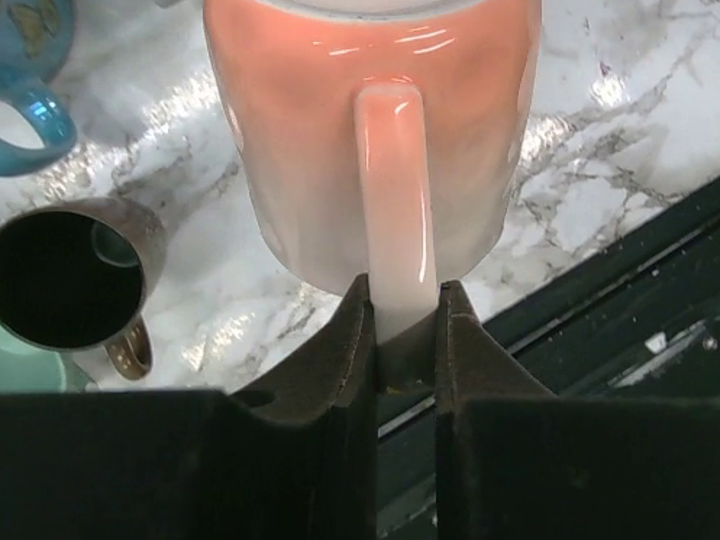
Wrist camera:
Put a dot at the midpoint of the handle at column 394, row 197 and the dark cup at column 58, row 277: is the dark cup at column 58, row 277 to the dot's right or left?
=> left
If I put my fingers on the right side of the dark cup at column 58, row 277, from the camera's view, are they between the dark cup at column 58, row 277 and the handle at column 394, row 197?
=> yes
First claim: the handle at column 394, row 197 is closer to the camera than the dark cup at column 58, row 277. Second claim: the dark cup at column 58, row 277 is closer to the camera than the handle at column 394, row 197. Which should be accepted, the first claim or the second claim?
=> the first claim
